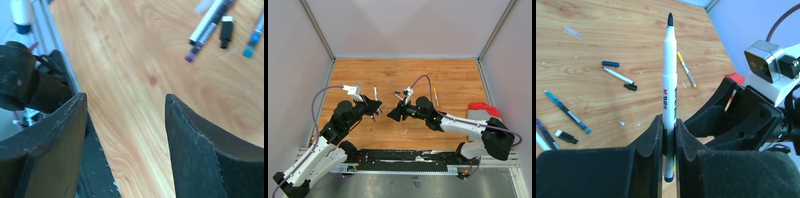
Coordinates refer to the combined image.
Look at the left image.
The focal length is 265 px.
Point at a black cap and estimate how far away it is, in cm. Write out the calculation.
Location: (225, 31)
Edge pixels: (226, 48), (227, 16)
Size in pixels = √((227 − 226)² + (48 − 16)²) = 32 px
True size ≈ 4.1 cm
Distance from the camera = focal length × true size / size in pixels = 265 × 4.1 / 32 = 34.0 cm
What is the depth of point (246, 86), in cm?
29.0
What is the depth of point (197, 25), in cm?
35.7
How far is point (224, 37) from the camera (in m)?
0.316
